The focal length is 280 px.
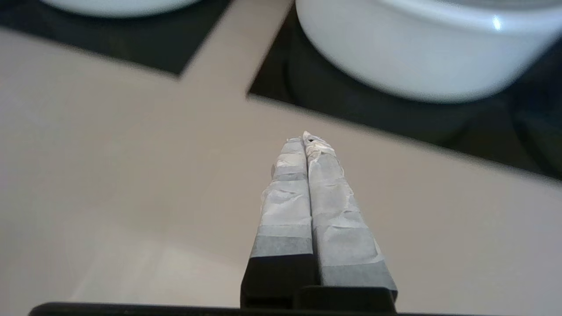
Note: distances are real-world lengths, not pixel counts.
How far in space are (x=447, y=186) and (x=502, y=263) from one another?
74 millimetres

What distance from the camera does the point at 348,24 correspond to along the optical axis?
0.954 feet

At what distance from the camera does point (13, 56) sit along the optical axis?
316 millimetres

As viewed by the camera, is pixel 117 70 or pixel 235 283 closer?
pixel 235 283

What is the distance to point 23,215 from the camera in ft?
0.764

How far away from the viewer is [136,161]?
0.264 m

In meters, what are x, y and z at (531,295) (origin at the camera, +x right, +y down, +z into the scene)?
(0.194, 0.106, 0.218)

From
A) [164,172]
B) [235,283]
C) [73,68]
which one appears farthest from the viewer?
[73,68]

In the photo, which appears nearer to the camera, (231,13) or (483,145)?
(483,145)

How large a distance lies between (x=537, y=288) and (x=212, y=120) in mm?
315

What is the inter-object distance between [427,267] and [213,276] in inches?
6.70

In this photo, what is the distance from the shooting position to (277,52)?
1.123 ft

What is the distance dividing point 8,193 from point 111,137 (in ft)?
0.304

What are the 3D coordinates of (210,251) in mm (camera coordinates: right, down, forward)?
(-58, 74, 226)

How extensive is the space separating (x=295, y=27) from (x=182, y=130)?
0.663 ft

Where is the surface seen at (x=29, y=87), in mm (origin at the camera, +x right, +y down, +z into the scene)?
(-270, -76, 297)

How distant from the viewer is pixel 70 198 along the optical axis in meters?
0.243

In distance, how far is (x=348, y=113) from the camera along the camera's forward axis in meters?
0.300

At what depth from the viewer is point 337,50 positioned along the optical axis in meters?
0.314

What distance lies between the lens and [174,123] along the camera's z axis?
286 millimetres

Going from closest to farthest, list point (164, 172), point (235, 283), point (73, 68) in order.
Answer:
point (235, 283), point (164, 172), point (73, 68)

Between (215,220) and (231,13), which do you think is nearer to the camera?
(215,220)

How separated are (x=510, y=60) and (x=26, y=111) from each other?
1.577 ft
